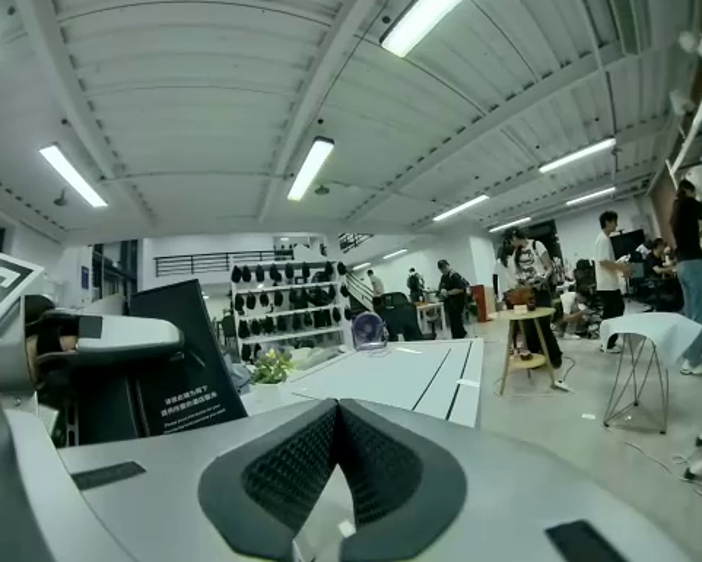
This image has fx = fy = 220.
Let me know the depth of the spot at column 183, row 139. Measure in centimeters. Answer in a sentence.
The spot at column 183, row 139 sits 178.9 cm from the camera.
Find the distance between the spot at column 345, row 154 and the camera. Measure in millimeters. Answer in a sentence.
The depth of the spot at column 345, row 154 is 2728 mm.
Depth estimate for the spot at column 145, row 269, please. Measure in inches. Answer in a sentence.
In camera coordinates, the spot at column 145, row 269 has a depth of 210.8 in.
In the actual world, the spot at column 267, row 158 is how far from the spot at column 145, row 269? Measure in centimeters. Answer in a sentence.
The 3D distance between the spot at column 267, row 158 and the spot at column 145, row 269 comes to 617.5 cm.
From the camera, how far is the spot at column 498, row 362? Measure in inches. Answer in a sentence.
The spot at column 498, row 362 appears at a camera distance of 98.9 in.
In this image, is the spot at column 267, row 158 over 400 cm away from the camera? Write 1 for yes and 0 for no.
0
